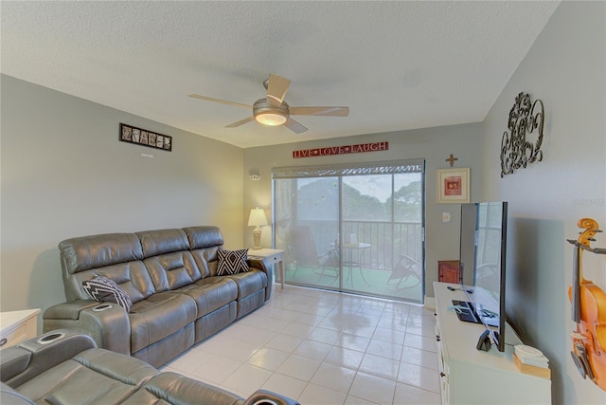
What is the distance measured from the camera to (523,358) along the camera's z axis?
133 centimetres

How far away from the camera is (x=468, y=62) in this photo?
1948 millimetres

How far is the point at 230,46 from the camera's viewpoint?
5.81 feet

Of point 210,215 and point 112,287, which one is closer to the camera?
point 112,287

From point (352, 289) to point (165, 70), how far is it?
3.80 m

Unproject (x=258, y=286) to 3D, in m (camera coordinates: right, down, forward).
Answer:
(-0.59, 1.13, 3.46)

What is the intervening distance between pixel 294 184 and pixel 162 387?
3.62m

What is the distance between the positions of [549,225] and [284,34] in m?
1.91

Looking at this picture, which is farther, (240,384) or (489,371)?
(240,384)

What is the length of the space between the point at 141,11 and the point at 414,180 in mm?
3533

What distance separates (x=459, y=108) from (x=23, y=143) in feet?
14.3

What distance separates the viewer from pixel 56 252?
2.52 m

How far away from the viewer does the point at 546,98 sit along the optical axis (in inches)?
58.1

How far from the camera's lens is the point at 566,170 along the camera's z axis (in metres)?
1.25

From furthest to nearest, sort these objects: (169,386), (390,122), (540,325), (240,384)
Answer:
1. (390,122)
2. (240,384)
3. (540,325)
4. (169,386)

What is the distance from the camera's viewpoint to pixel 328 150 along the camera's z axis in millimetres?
4297

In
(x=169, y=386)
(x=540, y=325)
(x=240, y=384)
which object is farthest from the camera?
(x=240, y=384)

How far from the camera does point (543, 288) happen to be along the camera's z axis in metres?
1.48

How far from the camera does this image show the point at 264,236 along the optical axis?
4.87 metres

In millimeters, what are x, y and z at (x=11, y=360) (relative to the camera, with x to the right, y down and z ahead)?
(-1402, 761, 1245)

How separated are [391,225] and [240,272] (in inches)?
91.3

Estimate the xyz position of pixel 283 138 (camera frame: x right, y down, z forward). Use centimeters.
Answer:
(-32, -107, 429)

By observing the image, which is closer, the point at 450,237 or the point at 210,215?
the point at 450,237
